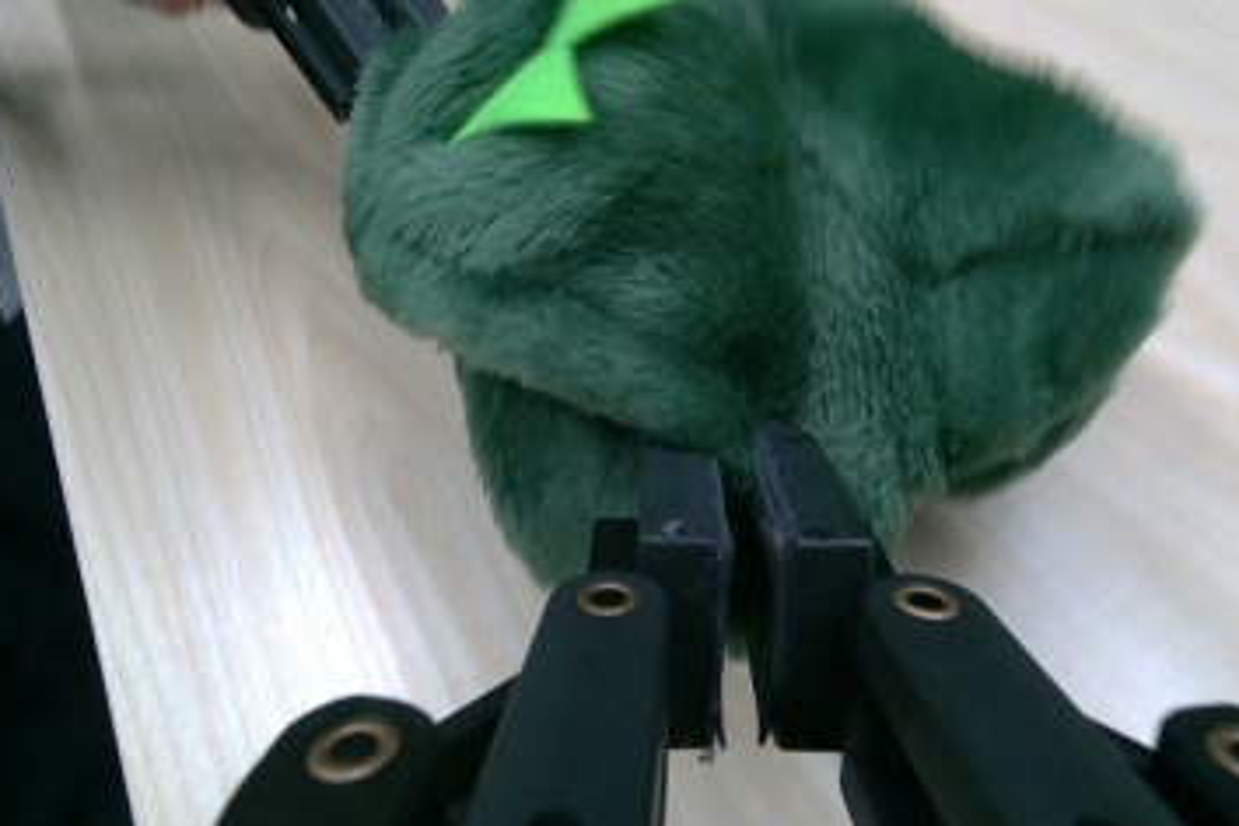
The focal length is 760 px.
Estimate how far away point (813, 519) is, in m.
0.074
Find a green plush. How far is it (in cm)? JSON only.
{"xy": [841, 236], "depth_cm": 10.8}
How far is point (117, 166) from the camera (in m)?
0.255
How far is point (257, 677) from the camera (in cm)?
15.2
